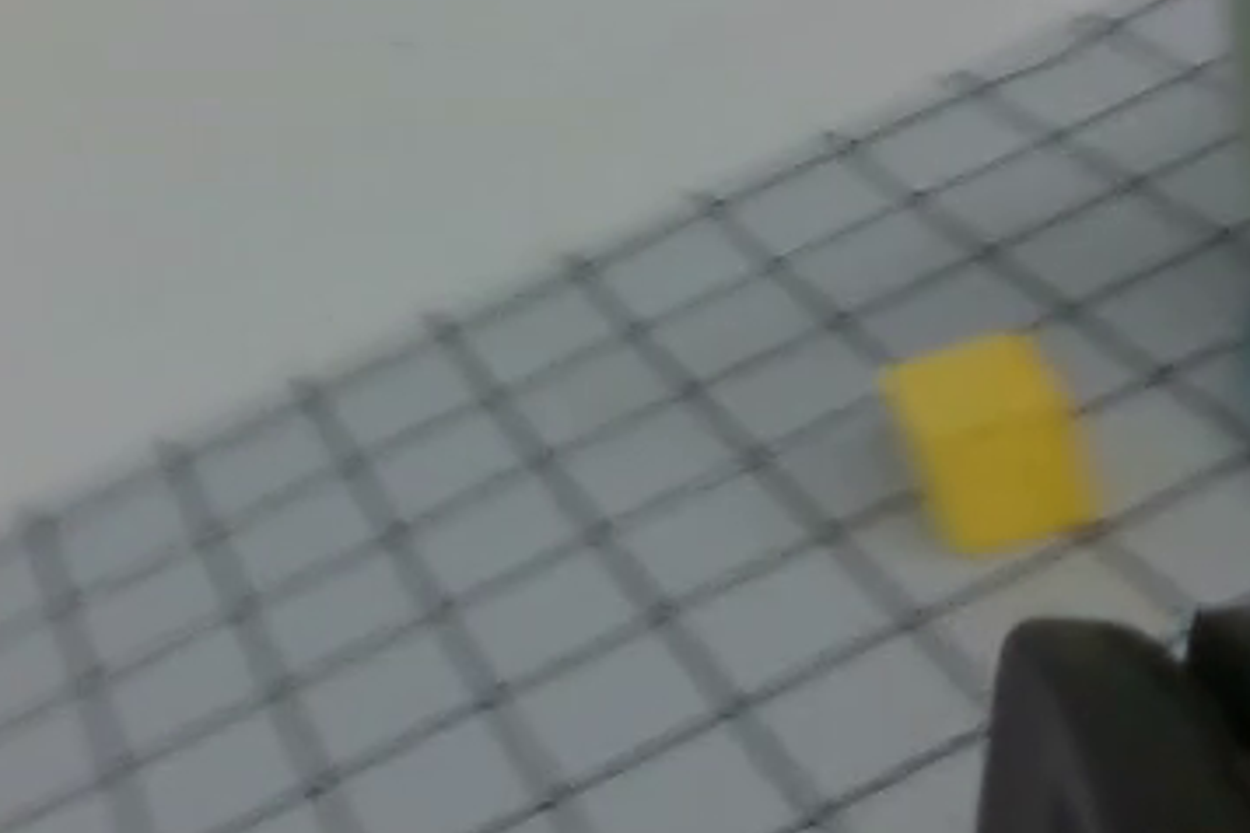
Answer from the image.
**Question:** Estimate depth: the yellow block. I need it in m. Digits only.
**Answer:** 0.524

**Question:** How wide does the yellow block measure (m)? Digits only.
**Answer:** 0.039

